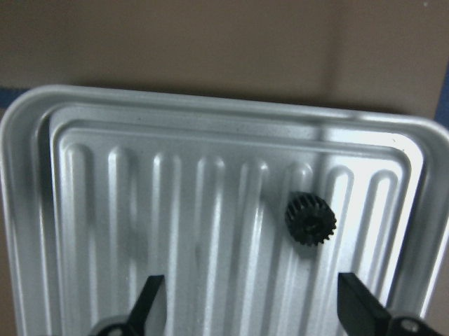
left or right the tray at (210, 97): left
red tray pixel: no red tray in this image
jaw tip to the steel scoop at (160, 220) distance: steel scoop not found
